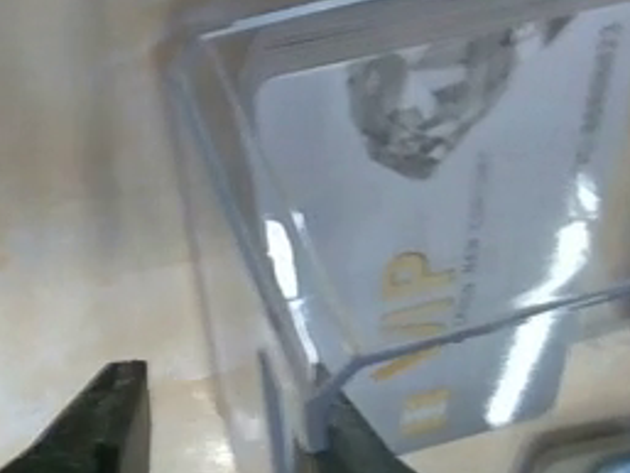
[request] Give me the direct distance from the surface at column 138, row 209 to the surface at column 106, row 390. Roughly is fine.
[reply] 4 cm.
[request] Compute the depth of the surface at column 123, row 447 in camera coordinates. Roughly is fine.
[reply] 11 cm.
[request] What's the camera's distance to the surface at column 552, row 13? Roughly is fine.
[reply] 14 cm.
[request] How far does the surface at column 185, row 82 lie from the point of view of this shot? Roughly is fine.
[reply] 14 cm.
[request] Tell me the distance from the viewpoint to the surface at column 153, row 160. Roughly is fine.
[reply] 15 cm.
